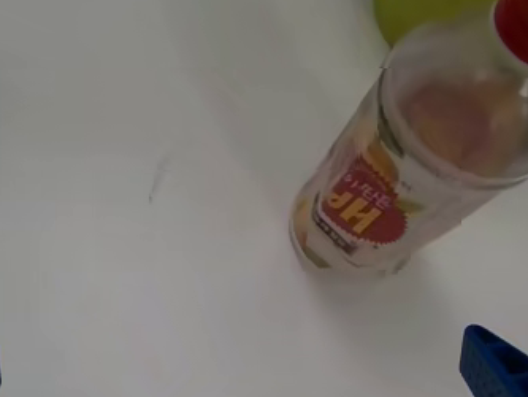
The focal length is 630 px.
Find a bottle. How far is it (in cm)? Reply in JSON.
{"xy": [446, 123], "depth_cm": 20.8}
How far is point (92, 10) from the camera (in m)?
0.382
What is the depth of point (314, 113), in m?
0.383
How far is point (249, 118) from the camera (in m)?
0.373
